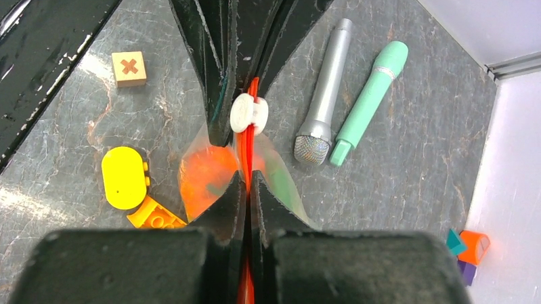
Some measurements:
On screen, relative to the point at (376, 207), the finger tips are higher.
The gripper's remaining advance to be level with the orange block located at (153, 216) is 51 mm.
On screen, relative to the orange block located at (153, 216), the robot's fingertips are higher.
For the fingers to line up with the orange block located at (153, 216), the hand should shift 102 mm to the left.
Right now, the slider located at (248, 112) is 44 mm from the gripper tips.
